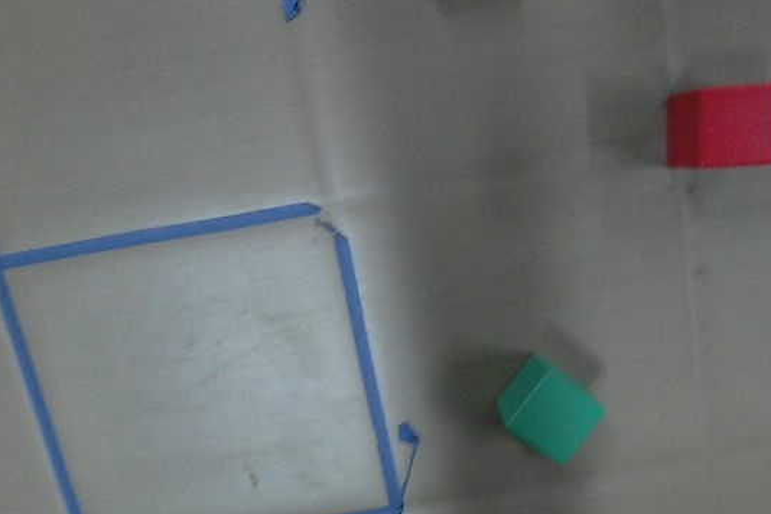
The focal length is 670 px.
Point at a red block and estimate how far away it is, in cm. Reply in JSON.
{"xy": [719, 127], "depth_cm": 40.6}
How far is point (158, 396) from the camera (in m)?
0.48
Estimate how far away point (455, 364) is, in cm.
48.3
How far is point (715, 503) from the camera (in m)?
0.51
